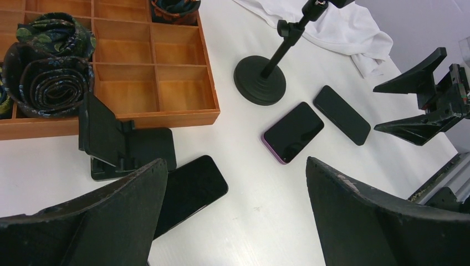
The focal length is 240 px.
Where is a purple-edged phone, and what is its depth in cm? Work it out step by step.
Pixel: (287, 137)
Edge pixels: (282, 118), (305, 146)
Span in pixels = sqrt((305 - 282)^2 + (146 - 118)^2) = 36 px
Actual span ≈ 6.9 cm
Distance from the camera = focal length * actual span / span in pixels = 240 * 6.9 / 36 = 46.0 cm
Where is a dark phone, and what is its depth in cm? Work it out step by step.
Pixel: (330, 103)
Edge pixels: (319, 93), (366, 137)
Span in pixels = sqrt((366 - 319)^2 + (137 - 93)^2) = 64 px
Actual span ≈ 14.5 cm
Distance from the camera = focal length * actual span / span in pixels = 240 * 14.5 / 64 = 54.4 cm
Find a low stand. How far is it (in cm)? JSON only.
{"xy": [123, 147], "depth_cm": 31.2}
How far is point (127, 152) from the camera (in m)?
0.340
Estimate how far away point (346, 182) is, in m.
0.099
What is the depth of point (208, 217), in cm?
35.8
